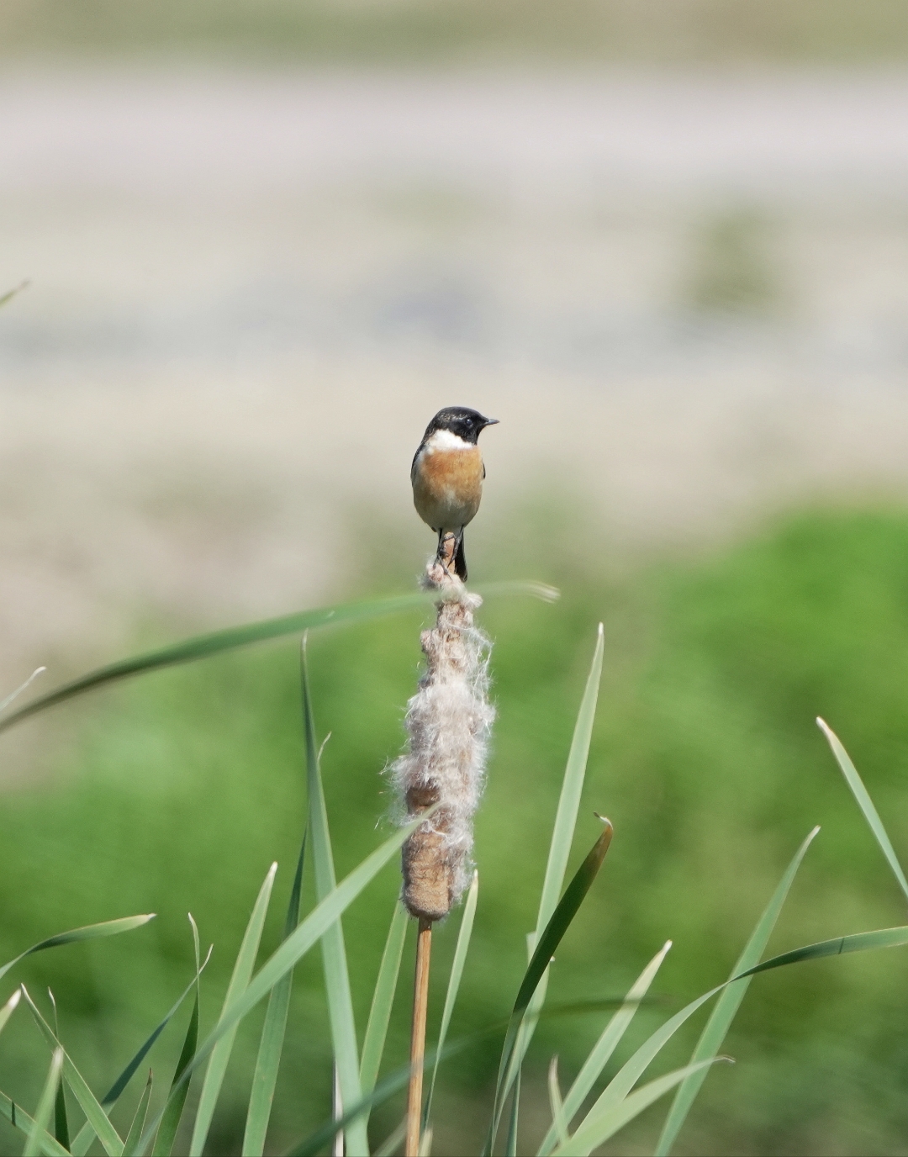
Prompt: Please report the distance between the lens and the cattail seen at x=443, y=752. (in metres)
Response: Somewhere near 1.107 metres.

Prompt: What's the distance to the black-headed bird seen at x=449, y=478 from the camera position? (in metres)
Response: 1.430 metres, roughly.

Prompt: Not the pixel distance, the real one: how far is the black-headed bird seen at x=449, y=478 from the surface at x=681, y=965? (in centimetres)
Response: About 88.0 centimetres apart.

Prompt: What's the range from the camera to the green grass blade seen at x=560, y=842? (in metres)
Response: 1.142 metres.

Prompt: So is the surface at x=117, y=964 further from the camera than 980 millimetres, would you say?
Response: yes

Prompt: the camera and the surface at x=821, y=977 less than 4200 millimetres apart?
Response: yes

